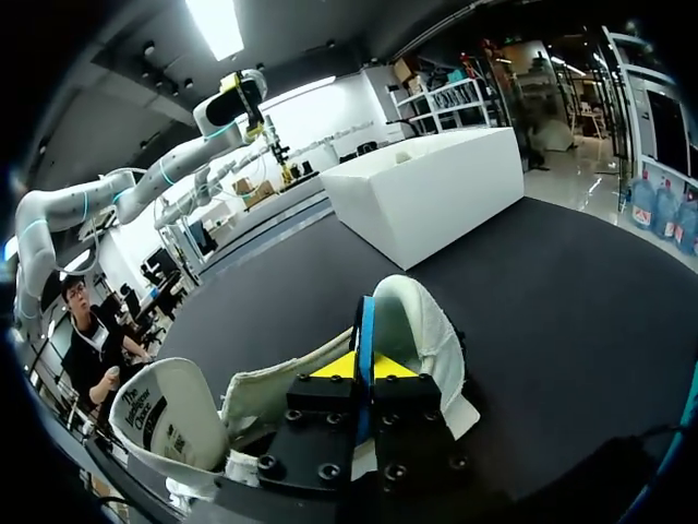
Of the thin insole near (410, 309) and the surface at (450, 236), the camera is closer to the thin insole near (410, 309).
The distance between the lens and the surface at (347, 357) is 10.6 cm.
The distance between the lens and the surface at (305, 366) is 13.2 cm.
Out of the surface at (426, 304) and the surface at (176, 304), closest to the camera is the surface at (426, 304).
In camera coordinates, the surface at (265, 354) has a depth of 28.4 cm.
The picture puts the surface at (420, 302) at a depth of 9.4 cm.
